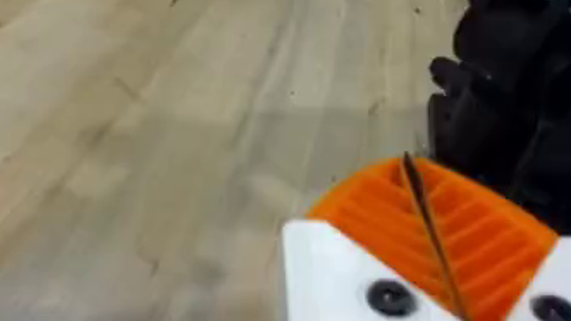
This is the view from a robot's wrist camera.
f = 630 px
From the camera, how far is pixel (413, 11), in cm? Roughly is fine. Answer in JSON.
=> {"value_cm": 82}
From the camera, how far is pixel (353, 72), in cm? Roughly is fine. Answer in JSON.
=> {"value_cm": 62}
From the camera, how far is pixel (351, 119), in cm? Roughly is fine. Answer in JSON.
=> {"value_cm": 55}
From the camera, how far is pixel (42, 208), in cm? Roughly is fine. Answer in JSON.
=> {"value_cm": 37}
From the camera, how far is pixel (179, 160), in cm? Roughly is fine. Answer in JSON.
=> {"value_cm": 44}
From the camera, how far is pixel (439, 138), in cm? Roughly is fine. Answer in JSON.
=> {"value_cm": 52}
